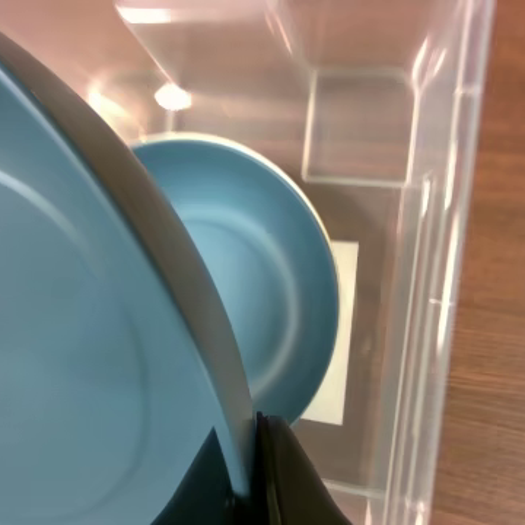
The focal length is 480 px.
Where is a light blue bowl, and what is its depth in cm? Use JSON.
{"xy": [245, 212], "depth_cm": 30.6}
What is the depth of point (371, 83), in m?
0.316
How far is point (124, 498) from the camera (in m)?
0.126
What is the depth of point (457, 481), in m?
0.306
